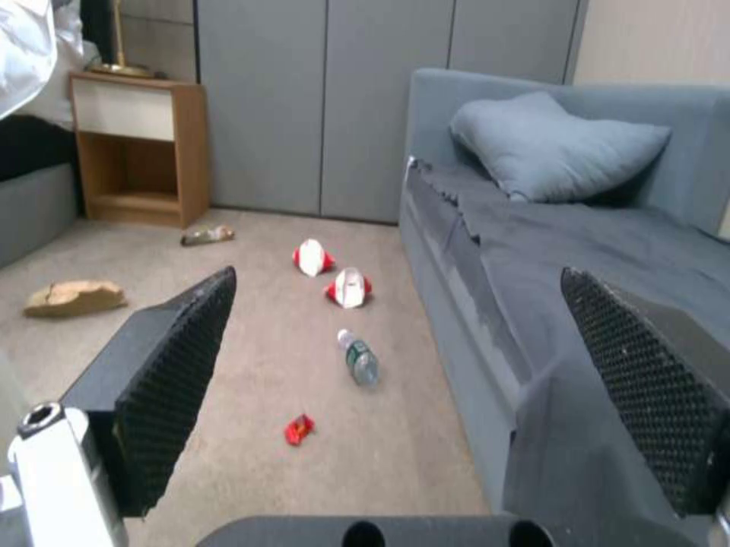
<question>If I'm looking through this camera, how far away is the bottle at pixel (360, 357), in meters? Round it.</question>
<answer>0.82m</answer>
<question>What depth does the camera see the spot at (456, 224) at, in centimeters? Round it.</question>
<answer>81cm</answer>
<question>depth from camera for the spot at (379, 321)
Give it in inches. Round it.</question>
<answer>42in</answer>
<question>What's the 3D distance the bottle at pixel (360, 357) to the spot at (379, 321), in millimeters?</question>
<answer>263mm</answer>
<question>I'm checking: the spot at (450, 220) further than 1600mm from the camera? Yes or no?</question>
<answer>No</answer>
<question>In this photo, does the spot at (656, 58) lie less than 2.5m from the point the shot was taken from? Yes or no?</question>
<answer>Yes</answer>
